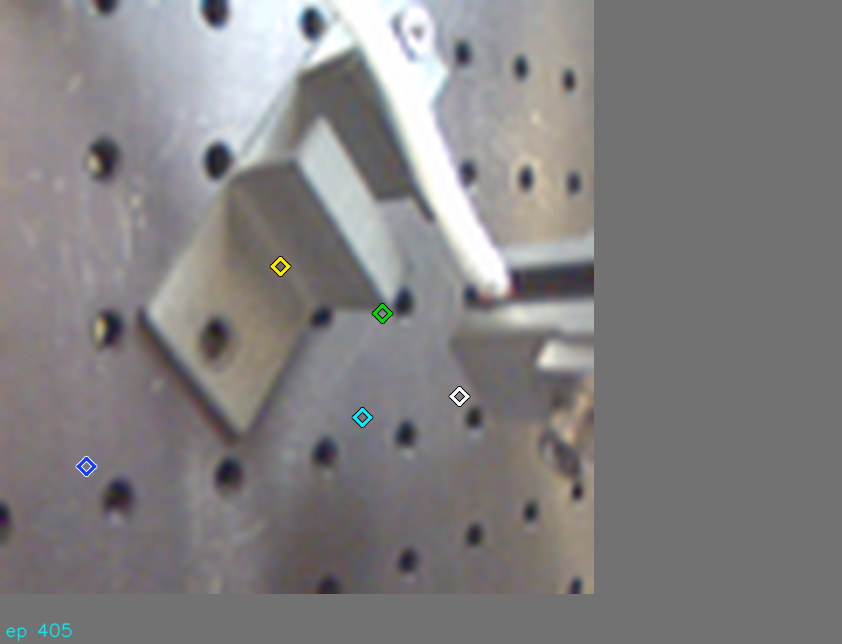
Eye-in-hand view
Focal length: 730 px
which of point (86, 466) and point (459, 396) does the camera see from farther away Point (459, 396)
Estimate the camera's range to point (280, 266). 15.8cm
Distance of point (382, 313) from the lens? 17.9cm
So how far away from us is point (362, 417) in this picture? 17.5cm
